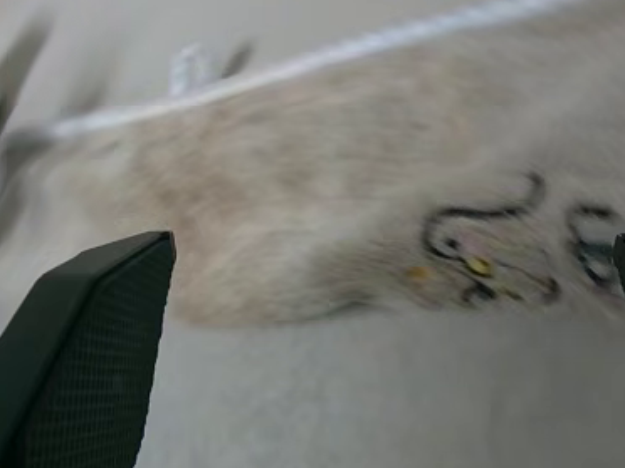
depth reading for pixel column 415, row 358: 16.5cm
spatial distance pixel column 363, row 455 to pixel column 323, row 351: 3.0cm
pixel column 363, row 455 depth (from camera): 17.0cm
viewer distance to pixel column 160, row 213: 25.0cm
pixel column 239, row 119 z distance from camera: 22.6cm
pixel column 131, row 386-pixel column 32, row 47 closer to camera: pixel column 131, row 386
pixel column 32, row 47 distance from pixel column 415, row 358: 43.0cm
pixel column 323, row 351 depth value: 18.6cm
